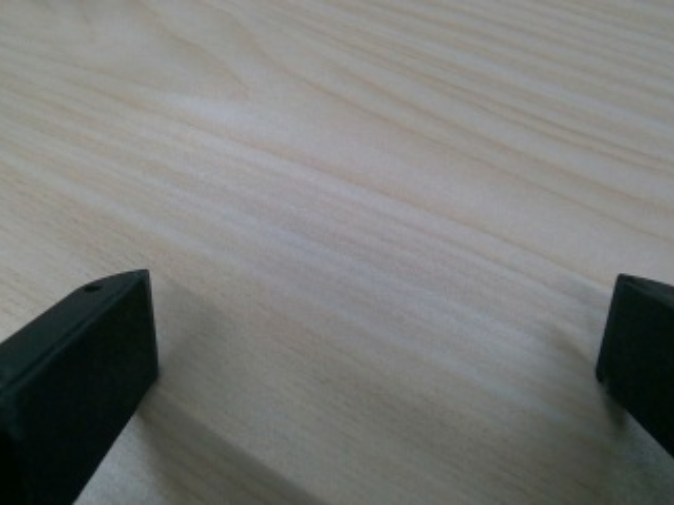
Point column 236, row 83 lies at roughly 134 mm from the camera.
The direct distance between point column 167, row 411 and point column 359, row 209 works out to 63 mm.
The 3D distance between point column 236, row 83 and point column 668, row 213 comes to 121 mm.
The depth of point column 359, row 209 is 115 mm.
The actual distance between point column 592, row 190 and point column 479, row 365 is close to 57 mm.
From the viewpoint of this photo, point column 592, row 190 is 118 mm away.
The picture puts point column 430, row 339 at a depth of 100 mm.
Along the camera's viewing axis, point column 479, row 365 is 98 mm out.
